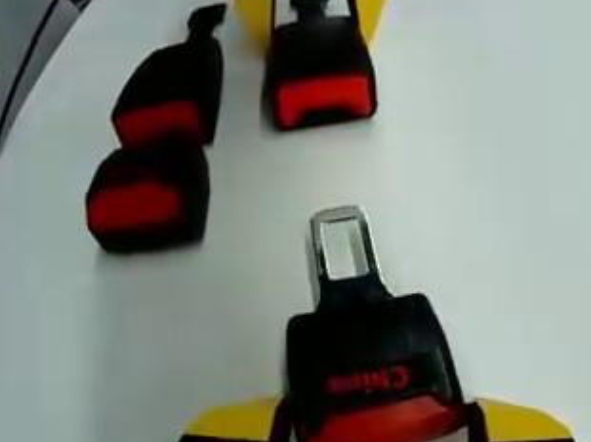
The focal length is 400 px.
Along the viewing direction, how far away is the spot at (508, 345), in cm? 13.0
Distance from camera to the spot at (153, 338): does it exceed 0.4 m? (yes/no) no
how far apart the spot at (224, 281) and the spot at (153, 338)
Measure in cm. 3.9
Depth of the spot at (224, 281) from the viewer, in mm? 164
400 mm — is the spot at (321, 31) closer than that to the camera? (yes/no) yes
